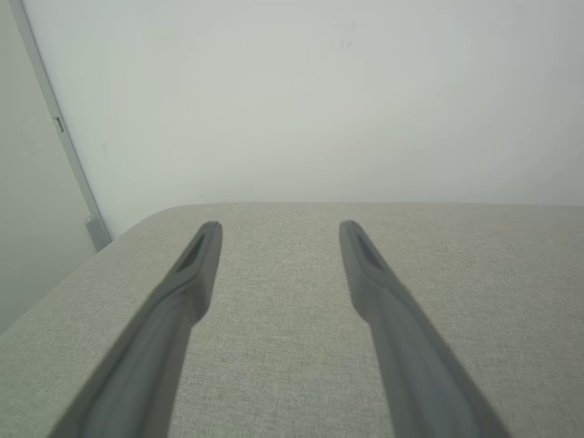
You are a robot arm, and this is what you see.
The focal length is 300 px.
Range to point 30,333?
(1) 7.2 in
(2) 12.4 in
=> 2
Find the depth of point 42,250.
(1) 28.5 in
(2) 8.3 in
(3) 15.4 in
(4) 52.8 in
=> 1
What distance separates point 309,173 from the camera?
(1) 42.9 in
(2) 27.7 in
=> 2
I'd like the distance from the camera to point 55,325.
(1) 6.0 in
(2) 1.4 in
(3) 2.9 in
(4) 12.5 in
=> 4
Is point 555,345 in excess of 18 in from the lens?
(1) Yes
(2) No
=> 2
